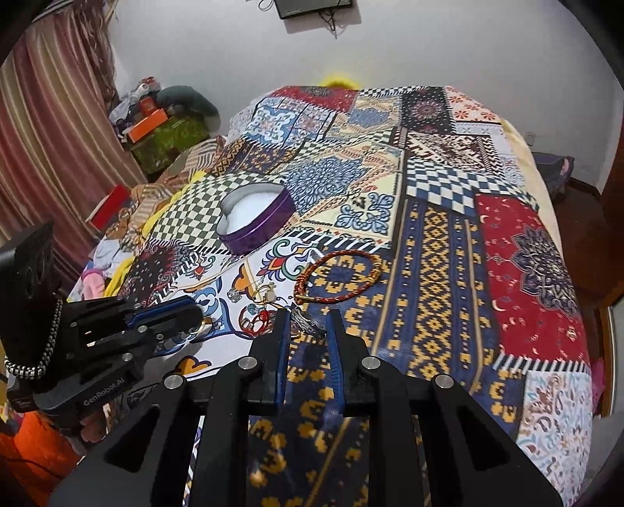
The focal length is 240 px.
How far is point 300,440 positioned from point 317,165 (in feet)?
1.128

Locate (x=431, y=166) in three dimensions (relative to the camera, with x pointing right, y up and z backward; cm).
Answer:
(18.4, 13.2, -29.6)

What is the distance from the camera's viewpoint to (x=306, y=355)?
14.8 cm

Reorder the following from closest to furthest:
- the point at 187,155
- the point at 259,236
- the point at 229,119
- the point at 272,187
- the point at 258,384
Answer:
the point at 258,384
the point at 259,236
the point at 272,187
the point at 187,155
the point at 229,119

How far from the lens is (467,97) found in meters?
0.455

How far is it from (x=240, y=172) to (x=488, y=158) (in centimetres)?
50.5

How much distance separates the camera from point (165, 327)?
0.458ft

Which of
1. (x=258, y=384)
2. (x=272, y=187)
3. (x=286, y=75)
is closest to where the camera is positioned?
(x=258, y=384)

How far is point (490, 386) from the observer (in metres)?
0.103

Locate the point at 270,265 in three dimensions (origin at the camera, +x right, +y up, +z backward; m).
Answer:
(-0.030, -0.007, -0.214)

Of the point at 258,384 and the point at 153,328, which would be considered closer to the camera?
the point at 258,384

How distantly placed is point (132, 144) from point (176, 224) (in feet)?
4.970

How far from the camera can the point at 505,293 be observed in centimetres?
15.0

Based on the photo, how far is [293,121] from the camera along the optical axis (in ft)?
1.759

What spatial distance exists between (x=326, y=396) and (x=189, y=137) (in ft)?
5.923

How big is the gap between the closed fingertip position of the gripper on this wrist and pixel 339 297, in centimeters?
4.9

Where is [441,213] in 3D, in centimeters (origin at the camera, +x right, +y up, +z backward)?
(14.5, 4.6, -22.1)

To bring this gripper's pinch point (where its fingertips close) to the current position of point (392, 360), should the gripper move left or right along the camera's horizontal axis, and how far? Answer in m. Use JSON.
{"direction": "right", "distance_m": 0.051}

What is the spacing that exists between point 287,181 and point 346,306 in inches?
9.20

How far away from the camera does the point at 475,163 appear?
356mm

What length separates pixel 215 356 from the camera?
16.0 centimetres

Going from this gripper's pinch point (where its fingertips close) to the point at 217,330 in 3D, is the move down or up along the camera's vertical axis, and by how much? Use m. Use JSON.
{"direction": "down", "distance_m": 0.022}

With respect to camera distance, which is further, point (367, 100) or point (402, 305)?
point (367, 100)

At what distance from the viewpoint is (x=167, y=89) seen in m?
1.123

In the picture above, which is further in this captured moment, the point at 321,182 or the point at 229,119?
the point at 229,119

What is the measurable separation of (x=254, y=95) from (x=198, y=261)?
1475 millimetres

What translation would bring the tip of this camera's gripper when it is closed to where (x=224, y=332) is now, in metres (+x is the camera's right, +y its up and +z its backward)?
(-0.064, -0.022, -0.049)
